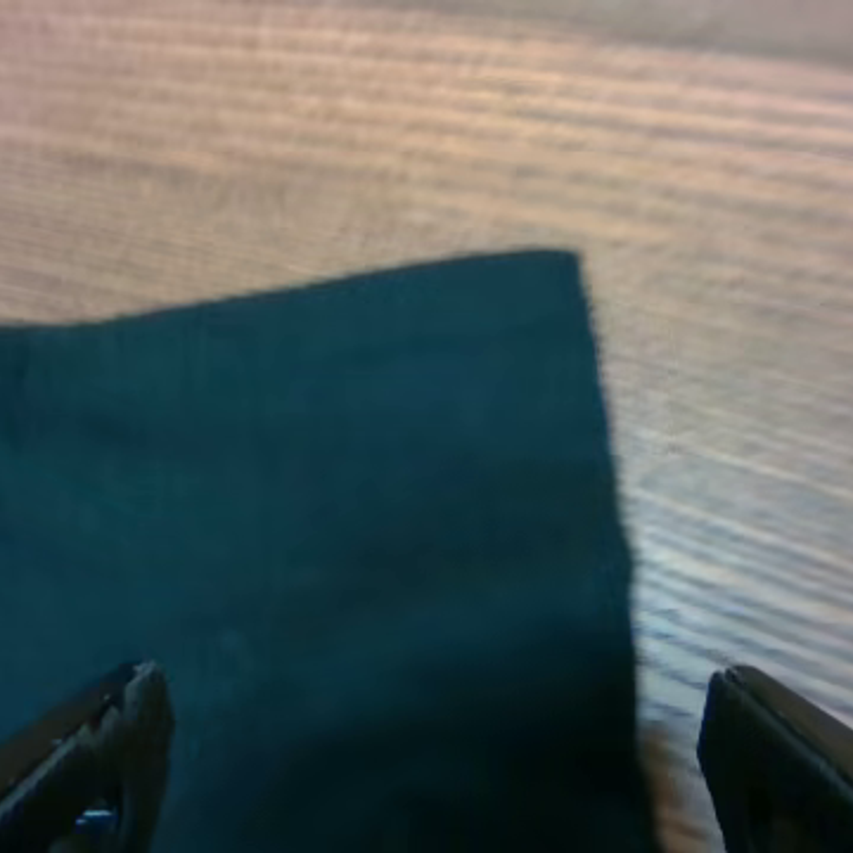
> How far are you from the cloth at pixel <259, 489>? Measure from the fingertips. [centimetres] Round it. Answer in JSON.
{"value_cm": 7}
